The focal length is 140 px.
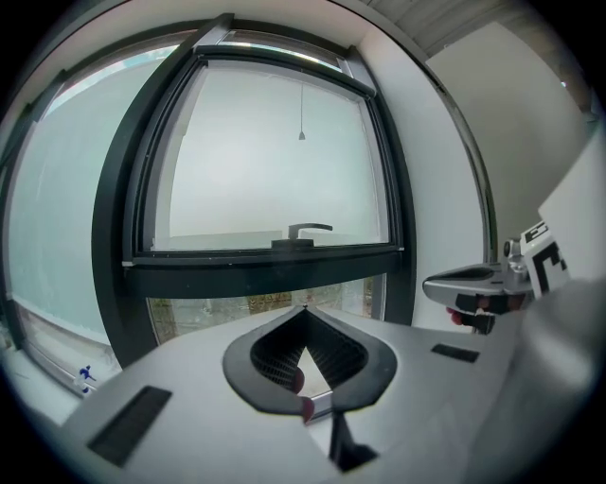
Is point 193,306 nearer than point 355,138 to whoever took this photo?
Yes

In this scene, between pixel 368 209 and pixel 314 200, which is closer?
pixel 314 200

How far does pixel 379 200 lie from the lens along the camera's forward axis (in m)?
0.539

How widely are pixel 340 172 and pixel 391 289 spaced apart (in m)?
0.527

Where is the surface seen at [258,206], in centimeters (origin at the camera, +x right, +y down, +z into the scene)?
(-12.3, -9.4, 38.0)

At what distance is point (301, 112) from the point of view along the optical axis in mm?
442

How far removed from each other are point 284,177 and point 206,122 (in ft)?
1.042

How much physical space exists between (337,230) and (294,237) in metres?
0.166

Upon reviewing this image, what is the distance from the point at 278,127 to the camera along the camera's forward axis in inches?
16.05

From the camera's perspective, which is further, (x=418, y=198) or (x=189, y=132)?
(x=418, y=198)

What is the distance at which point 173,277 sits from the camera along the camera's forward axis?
24.3 cm

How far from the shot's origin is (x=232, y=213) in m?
0.354

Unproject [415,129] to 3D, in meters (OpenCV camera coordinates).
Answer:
(0.459, -0.459, 0.405)

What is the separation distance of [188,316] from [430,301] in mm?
809

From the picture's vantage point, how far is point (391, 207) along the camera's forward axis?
19.40 inches

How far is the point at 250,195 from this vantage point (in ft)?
1.221

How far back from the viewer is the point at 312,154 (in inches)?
17.68
